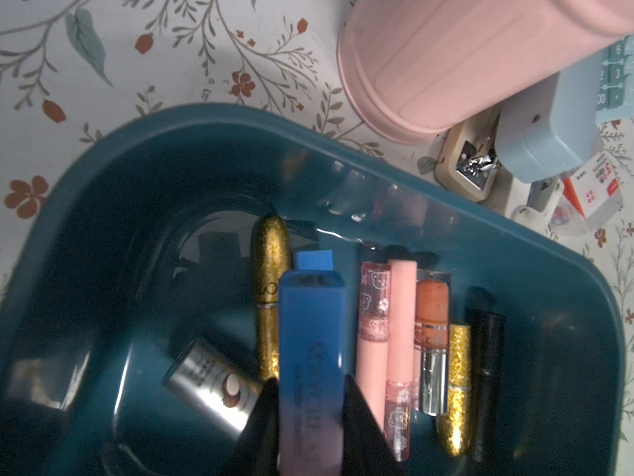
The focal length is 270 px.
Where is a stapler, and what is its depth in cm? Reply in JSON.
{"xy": [537, 136], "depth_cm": 13.0}
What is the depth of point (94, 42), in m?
0.123
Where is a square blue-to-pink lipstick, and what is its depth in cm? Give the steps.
Pixel: (311, 320)
Endpoints: (279, 363), (340, 363)
Span in pixels = 340 − 279 = 61 px
Real span ≈ 1.7 cm
Depth = focal length × real span ÷ span in pixels = 270 × 1.7 ÷ 61 = 7.5 cm
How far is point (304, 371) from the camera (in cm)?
7.6
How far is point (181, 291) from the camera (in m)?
0.129
